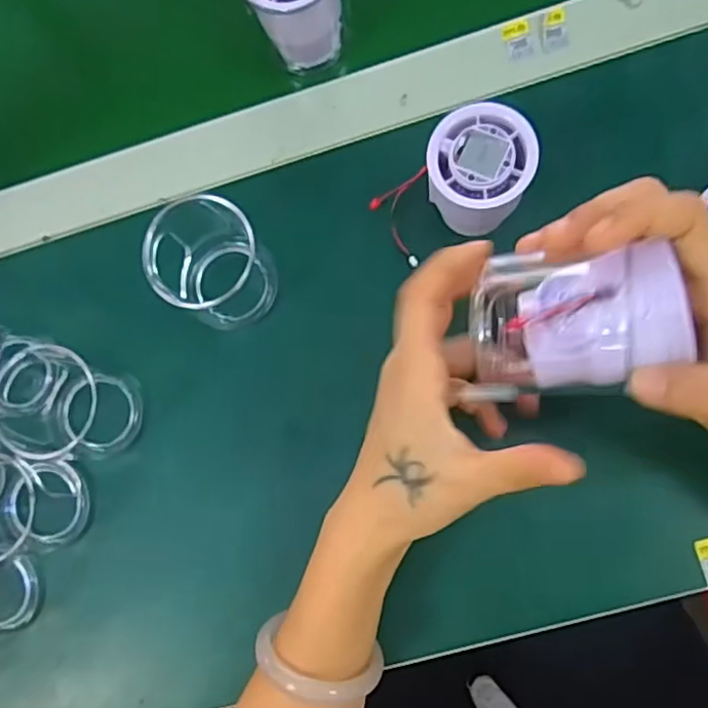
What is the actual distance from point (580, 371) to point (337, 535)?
0.130 meters

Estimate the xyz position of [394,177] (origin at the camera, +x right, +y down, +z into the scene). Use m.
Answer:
(0.023, -0.099, 0.376)

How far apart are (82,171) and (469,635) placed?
14.01 inches

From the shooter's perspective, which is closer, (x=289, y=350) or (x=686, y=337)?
(x=686, y=337)

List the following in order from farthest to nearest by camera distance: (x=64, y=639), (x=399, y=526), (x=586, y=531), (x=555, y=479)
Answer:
(x=64, y=639) > (x=586, y=531) > (x=399, y=526) > (x=555, y=479)

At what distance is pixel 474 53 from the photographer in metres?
0.396

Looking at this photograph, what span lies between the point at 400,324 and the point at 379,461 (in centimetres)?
5.9

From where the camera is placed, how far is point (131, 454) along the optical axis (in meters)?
0.373

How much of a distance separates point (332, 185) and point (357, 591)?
22.8 cm

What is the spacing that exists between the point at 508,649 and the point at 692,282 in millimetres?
446

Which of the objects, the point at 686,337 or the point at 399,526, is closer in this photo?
the point at 686,337

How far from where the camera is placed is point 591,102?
37.6cm

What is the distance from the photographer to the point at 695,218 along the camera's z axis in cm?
22.0

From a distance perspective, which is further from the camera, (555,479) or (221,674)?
(221,674)

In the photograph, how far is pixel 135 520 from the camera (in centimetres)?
37.1

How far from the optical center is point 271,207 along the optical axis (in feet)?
1.255

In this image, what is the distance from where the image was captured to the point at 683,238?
0.736 feet

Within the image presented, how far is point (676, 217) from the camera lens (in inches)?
8.65

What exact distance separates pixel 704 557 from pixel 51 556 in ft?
1.202

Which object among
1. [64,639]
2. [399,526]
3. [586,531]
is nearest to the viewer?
[399,526]

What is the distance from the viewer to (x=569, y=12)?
0.393 m

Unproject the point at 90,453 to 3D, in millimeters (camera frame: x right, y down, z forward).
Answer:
(-156, 59, 373)

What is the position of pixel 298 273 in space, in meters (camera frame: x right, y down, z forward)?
(-0.032, -0.045, 0.379)
